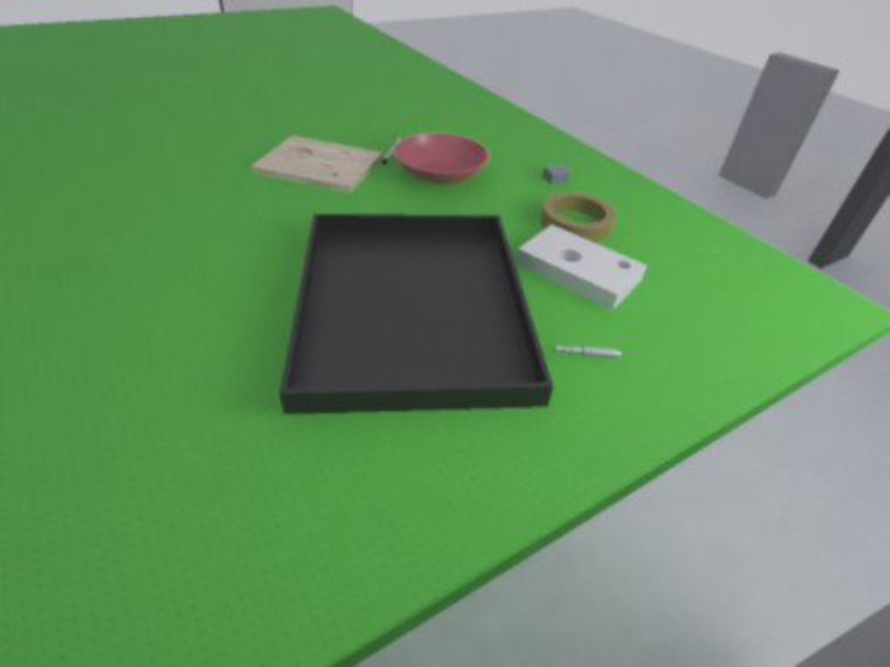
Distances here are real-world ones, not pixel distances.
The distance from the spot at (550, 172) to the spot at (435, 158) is 19.1 cm.
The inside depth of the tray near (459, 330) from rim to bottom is 2.4 cm.
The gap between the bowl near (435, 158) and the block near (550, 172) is 9.4 cm.
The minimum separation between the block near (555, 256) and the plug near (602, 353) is 7.8 cm.
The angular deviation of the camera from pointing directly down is 48 degrees.
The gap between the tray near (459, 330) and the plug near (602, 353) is 2.3 cm.
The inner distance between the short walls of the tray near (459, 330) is 30.1 cm.
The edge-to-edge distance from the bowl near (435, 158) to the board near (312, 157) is 4.1 cm.
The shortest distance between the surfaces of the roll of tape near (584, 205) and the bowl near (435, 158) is 11.4 cm.
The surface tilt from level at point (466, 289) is 0 degrees.
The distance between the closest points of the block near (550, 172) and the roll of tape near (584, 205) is 6.8 cm.
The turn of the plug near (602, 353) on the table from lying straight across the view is 4 degrees.
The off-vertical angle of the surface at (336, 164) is 88 degrees.
